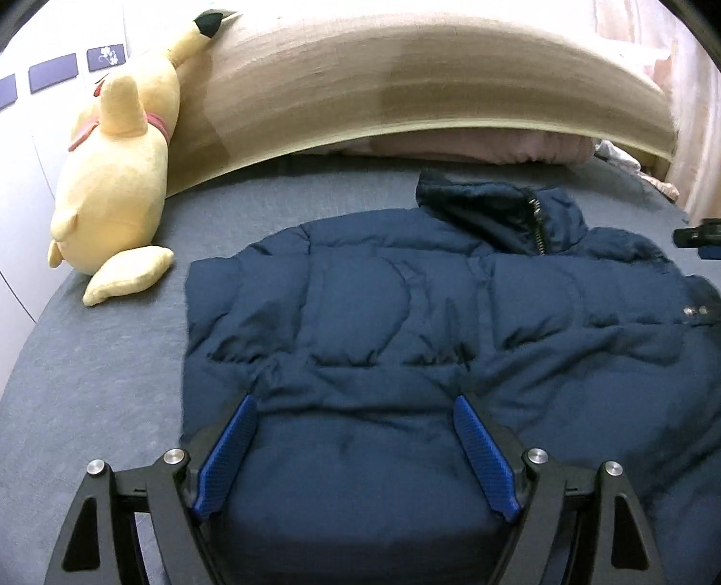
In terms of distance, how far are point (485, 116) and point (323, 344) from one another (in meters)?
0.41

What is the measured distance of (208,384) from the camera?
0.12m

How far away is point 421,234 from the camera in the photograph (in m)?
0.22

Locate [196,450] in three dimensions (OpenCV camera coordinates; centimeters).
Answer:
(-4.8, 4.6, 6.8)

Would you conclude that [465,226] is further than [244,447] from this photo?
Yes

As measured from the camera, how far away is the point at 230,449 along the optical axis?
0.08m

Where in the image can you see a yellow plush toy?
(113, 179)

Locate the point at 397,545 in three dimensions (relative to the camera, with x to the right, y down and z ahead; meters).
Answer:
(0.012, 0.078, 0.066)

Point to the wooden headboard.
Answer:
(403, 83)

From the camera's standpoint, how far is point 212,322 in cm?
13.7

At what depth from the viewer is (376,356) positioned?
125 millimetres

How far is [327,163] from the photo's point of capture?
423 millimetres

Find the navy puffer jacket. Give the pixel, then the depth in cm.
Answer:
(451, 295), 14.4 cm

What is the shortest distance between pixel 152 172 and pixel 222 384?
0.27 m

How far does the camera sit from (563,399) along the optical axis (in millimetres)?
107

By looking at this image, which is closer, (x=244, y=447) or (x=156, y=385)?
(x=244, y=447)

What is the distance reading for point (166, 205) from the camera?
0.37 m

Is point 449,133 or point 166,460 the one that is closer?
point 166,460

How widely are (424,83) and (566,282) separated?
0.33 m

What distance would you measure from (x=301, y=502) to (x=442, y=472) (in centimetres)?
5.0
